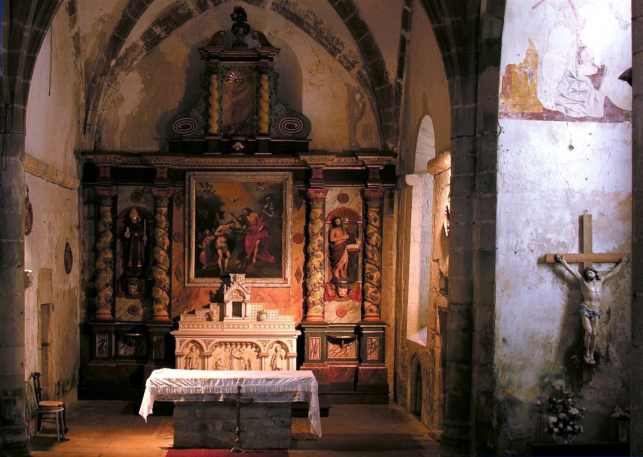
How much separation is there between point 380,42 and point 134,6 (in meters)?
4.20

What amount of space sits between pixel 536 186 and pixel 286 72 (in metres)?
6.27

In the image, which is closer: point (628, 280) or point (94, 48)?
point (628, 280)

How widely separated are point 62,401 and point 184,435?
2406mm

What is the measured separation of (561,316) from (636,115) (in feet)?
13.5

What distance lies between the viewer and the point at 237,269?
44.3ft

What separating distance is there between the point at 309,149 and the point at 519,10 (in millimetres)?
5545

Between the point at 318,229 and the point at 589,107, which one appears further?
the point at 318,229

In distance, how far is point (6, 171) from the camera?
9023 mm

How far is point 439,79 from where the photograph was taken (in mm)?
10828

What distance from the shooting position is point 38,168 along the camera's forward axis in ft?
35.3

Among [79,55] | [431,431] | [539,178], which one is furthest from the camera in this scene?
[79,55]

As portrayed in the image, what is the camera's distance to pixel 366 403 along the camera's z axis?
521 inches

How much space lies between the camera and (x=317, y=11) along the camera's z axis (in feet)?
44.3

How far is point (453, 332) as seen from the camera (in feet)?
30.0

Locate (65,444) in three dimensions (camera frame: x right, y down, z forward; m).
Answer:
(-3.32, 2.81, 9.99)

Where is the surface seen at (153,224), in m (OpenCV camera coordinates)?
(-2.93, -0.07, 13.48)

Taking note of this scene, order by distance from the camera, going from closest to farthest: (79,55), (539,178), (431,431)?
1. (539,178)
2. (431,431)
3. (79,55)

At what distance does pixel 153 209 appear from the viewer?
44.2 ft

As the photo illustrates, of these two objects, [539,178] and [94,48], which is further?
[94,48]

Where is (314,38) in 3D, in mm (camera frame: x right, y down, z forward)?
(-117, -3404, 13812)

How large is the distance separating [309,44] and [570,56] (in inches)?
230

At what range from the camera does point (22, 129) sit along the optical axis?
30.1 ft
